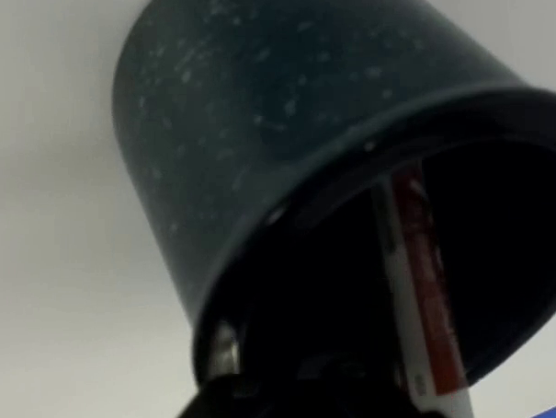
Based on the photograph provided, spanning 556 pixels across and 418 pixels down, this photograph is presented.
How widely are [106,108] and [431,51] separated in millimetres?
98

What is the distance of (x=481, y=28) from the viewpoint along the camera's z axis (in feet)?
0.734

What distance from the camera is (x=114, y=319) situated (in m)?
0.245

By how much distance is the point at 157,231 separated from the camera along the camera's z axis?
155 millimetres

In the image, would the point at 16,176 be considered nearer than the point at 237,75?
No

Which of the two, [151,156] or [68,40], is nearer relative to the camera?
[151,156]

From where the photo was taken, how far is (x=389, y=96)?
0.118m

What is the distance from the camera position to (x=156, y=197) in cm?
15.4

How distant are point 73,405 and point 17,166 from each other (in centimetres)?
11.1

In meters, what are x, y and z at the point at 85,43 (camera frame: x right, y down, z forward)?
(-0.047, -0.041, 0.181)

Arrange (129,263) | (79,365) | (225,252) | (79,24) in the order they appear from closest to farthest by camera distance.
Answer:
(225,252) → (79,24) → (129,263) → (79,365)

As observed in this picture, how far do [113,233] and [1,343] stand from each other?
5.4 cm

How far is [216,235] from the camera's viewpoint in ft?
0.403

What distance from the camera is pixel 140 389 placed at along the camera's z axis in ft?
0.901

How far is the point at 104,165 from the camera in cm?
20.5

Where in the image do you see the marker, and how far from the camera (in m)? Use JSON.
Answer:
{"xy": [426, 300], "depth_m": 0.141}

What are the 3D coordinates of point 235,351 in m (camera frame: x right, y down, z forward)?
(-0.008, 0.027, 0.129)
